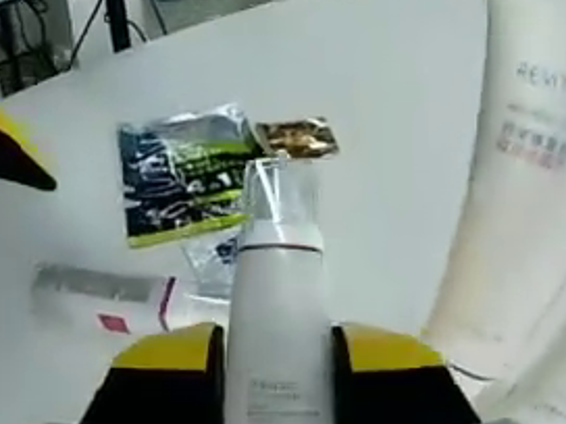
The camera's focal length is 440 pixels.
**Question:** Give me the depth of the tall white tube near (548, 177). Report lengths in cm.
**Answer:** 10.9

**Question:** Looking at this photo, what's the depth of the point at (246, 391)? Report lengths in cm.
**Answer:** 10.0

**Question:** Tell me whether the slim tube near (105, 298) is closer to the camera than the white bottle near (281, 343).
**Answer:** No.

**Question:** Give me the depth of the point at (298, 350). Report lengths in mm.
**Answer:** 106

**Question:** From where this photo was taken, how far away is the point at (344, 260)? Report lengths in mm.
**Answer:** 268

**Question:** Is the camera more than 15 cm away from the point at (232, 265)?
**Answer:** Yes.

